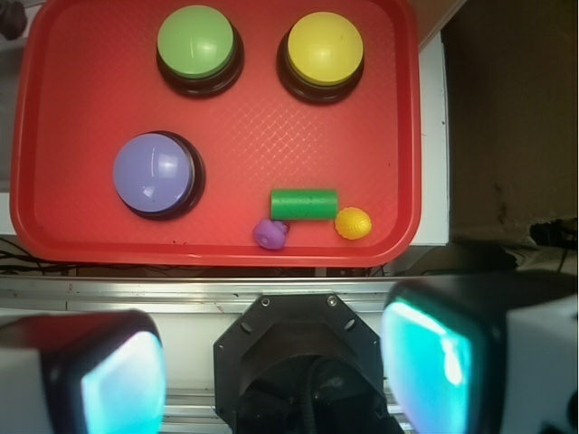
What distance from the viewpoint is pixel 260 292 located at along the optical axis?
11.13 inches

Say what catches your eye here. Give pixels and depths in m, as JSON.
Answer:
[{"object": "lavender button", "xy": [156, 173], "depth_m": 0.267}, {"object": "yellow button", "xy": [323, 51], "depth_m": 0.266}, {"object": "red tray", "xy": [80, 118], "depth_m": 0.297}, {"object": "green button", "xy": [198, 45], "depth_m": 0.266}, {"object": "small dark-green cylinder", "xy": [304, 203], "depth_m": 0.271}, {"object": "yellow cone", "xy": [352, 222], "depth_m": 0.271}]

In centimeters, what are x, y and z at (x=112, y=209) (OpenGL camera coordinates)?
(-16.4, 1.2, -29.6)

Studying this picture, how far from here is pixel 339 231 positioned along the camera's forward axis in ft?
0.960

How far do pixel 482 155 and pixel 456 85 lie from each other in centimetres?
8.4

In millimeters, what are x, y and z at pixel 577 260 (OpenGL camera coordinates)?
(358, -47, -313)

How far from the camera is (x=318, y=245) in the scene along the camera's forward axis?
0.988 ft

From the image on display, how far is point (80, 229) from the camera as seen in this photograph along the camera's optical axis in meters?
0.295

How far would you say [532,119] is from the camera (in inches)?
10.39

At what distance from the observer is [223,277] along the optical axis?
29.1 centimetres

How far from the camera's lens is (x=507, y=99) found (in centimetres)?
28.4

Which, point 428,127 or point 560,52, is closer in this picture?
point 560,52

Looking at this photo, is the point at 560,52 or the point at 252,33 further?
the point at 252,33

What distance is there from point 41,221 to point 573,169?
513 millimetres

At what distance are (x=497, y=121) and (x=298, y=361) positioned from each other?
31.4cm

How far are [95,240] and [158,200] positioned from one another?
0.290ft

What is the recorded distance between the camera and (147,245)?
29.5 cm
